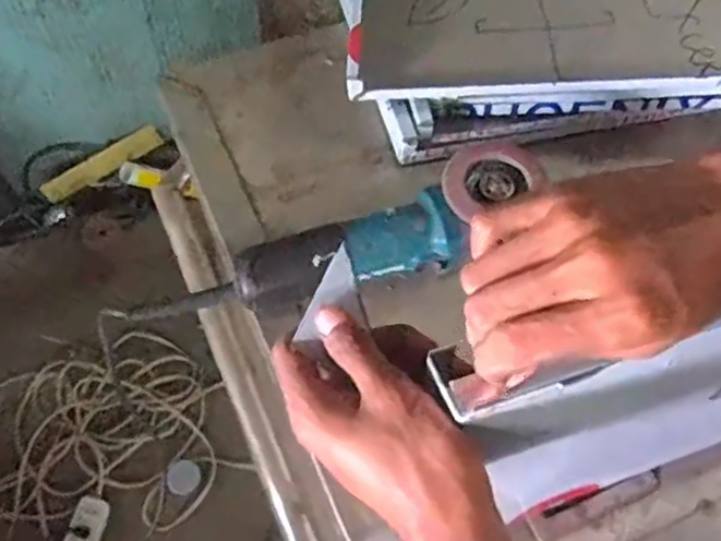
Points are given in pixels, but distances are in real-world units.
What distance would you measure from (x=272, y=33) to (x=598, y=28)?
2.352 ft

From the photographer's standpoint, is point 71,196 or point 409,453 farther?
point 71,196

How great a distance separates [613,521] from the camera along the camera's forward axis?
582 millimetres

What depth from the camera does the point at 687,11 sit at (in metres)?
0.739

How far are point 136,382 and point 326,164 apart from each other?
85.1 cm

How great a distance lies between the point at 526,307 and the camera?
11.33 inches

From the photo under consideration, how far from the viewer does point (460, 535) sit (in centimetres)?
31.5

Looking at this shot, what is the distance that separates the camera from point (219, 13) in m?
1.328

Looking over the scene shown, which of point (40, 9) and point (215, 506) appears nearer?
point (40, 9)

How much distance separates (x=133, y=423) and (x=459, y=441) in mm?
1183

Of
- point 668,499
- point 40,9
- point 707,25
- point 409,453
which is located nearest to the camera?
point 409,453

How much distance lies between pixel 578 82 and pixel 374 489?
0.515 m

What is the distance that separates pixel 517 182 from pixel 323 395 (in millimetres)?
363

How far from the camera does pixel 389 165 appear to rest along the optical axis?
76.0cm

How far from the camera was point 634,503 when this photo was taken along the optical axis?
58.5 centimetres

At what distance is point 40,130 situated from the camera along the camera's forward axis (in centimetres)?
143.2

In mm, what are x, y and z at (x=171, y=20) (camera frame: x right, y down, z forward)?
(-352, -467, 1307)

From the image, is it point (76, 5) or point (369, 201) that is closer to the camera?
point (369, 201)

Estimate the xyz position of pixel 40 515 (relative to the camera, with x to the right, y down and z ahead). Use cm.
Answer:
(-58.0, 44.4, 128.3)

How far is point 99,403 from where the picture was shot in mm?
1387

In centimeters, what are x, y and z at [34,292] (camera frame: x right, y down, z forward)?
(-75.4, 5.1, 162.4)

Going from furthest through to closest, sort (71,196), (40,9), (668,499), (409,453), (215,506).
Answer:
1. (71,196)
2. (215,506)
3. (40,9)
4. (668,499)
5. (409,453)

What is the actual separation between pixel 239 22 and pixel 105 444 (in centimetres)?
84.9
